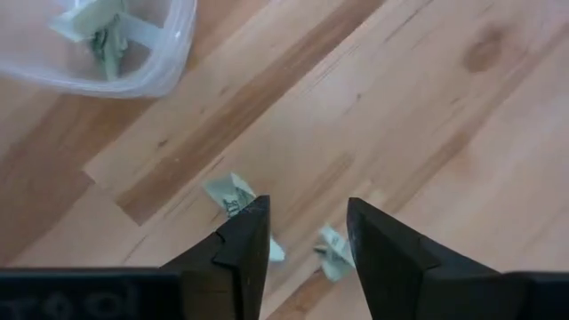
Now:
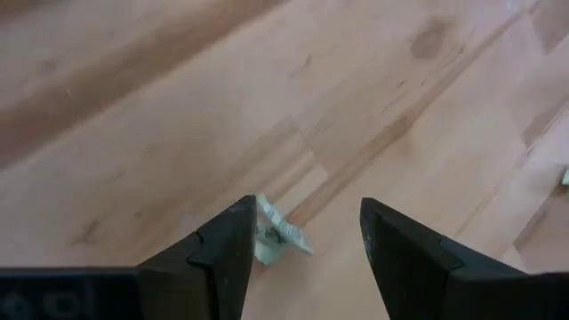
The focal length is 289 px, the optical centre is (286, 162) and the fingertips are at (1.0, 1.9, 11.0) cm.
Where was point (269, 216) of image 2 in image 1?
[334, 242]
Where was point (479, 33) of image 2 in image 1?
[547, 29]
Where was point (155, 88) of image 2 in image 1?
[236, 145]
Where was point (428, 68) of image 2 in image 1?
[486, 78]
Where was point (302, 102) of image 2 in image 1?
[357, 135]
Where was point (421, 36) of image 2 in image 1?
[474, 48]
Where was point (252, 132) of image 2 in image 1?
[316, 168]
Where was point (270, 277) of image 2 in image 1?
[337, 292]
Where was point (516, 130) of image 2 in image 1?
out of view
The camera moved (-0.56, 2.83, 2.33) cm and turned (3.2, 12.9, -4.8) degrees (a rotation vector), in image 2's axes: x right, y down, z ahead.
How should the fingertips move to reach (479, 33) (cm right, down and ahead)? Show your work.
In image 1: (547, 29)
Lens distortion: small
With the camera's turn undone = (547, 29) rotated by (-3.2, -12.9, 4.8) degrees = (451, 82)
Parallax in y = 82 - 33 = 49 px
Pixels from centre = 82 - 162 = -80 px
Depth = (focal length · move down - pixels from centre · move ahead) / parallax = (289 · 2.83 - (-80) · 2.33) / 49 = (817.87 - (-186.4)) / 49 = 1004.27 / 49 = 20.5 cm
Right of the camera ≈ 13.9 cm
Down from the camera ≈ -9.3 cm
Offset = (right, down, depth) - fingertips = (13.9, -9.3, 20.5) - (1.0, 1.9, 11.0) = (12.9, -11.2, 9.5) cm
Between the fingers? no
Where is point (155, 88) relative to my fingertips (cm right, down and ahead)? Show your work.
In image 1: (236, 145)
Lens distortion: small
With the camera's turn undone = (236, 145) rotated by (-3.2, -12.9, 4.8) degrees = (166, 153)
Parallax in y = 153 - 88 = 65 px
Pixels from centre = 153 - 162 = -9 px
Depth = (focal length · move down - pixels from centre · move ahead) / parallax = (289 · 2.83 - (-9) · 2.33) / 65 = (817.87 - (-20.97)) / 65 = 838.84 / 65 = 12.9 cm
Right of the camera = (x - centre x) · depth / focal length = (155 - 286) · 12.9 / 289 = -5.8 cm
Down from the camera = (y - centre y) · depth / focal length = (88 - 162) · 12.9 / 289 = -3.3 cm
Offset = (right, down, depth) - fingertips = (-5.8, -3.3, 12.9) - (1.0, 1.9, 11.0) = (-6.8, -5.2, 1.9) cm
Between the fingers? no
